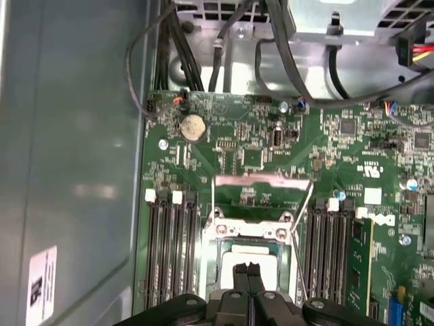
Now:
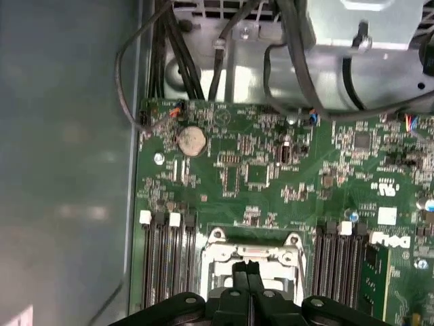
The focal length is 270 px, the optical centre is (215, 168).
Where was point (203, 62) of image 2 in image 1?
[204, 59]
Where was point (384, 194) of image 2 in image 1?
[369, 176]
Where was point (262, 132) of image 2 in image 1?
[256, 119]
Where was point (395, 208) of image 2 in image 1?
[379, 189]
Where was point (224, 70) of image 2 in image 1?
[222, 66]
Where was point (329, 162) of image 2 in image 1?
[318, 147]
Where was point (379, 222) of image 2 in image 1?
[365, 202]
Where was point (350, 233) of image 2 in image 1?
[337, 209]
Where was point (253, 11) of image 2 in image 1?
[247, 12]
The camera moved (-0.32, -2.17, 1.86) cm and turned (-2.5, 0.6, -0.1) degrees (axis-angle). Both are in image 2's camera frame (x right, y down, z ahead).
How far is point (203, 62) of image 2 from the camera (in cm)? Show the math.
In image 1: (204, 59)
Lens distortion: small
Without the rotation = (204, 59) rotated by (2.5, -0.6, 0.1) degrees = (201, 45)
Parallax in y = 45 - 62 = -17 px
Pixels from centre = 45 - 168 = -123 px
Depth = (focal length * move down - pixels from centre * move ahead) / parallax = (270 * (-2.17) - (-123) * 1.86) / (-17) = (-585.9 - (-228.78)) / (-17) = -357.12 / (-17) = 21.0 cm
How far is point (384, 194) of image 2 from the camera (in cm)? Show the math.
In image 1: (369, 176)
Lens distortion: small
Without the rotation = (369, 176) rotated by (2.5, -0.6, 0.1) degrees = (365, 164)
Parallax in y = 164 - 194 = -30 px
Pixels from centre = 164 - 168 = -4 px
Depth = (focal length * move down - pixels from centre * move ahead) / parallax = (270 * (-2.17) - (-4) * 1.86) / (-30) = (-585.9 - (-7.44)) / (-30) = -578.46 / (-30) = 19.3 cm
